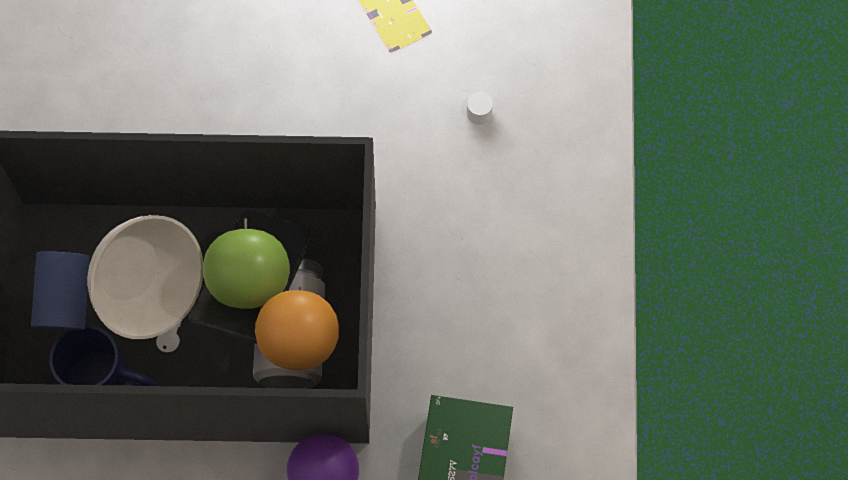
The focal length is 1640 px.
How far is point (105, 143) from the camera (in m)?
1.587
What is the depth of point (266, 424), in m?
1.582
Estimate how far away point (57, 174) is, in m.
1.659
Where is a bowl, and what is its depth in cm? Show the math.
Pixel: (145, 276)
Opposite edges: (145, 216), (145, 338)
Size in the image = 338 − 216 = 122 px
True size ≈ 11.6 cm
Distance = focal length × true size / size in the image = 1640 × 11.6 / 122 = 155.9 cm
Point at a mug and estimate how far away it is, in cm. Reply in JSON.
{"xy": [92, 360], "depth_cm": 166.8}
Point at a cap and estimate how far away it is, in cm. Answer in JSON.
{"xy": [479, 108], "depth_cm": 175.7}
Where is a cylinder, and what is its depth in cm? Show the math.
Pixel: (60, 290)
Opposite edges: (57, 328), (63, 252)
Size in the image = √((63 − 57)² + (328 − 252)²) = 76 px
True size ≈ 7.2 cm
Distance = focal length × true size / size in the image = 1640 × 7.2 / 76 = 155.4 cm
